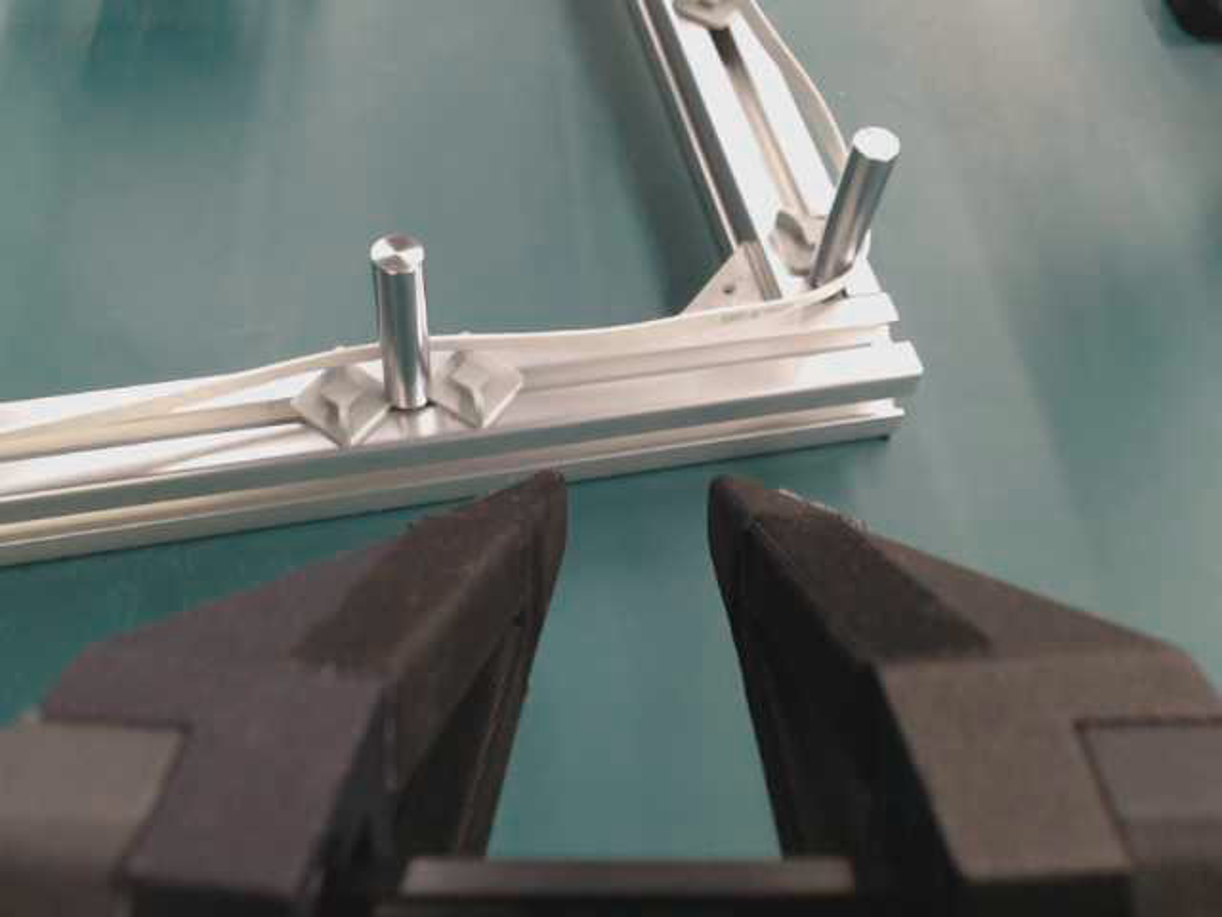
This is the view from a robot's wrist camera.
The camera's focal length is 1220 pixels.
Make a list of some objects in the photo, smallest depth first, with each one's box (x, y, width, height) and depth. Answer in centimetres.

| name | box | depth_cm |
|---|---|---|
| metal cylindrical peg | [370, 235, 60, 174] | 26.8 |
| metal cylindrical peg | [810, 128, 89, 159] | 30.1 |
| aluminum extrusion frame | [0, 0, 922, 565] | 33.1 |

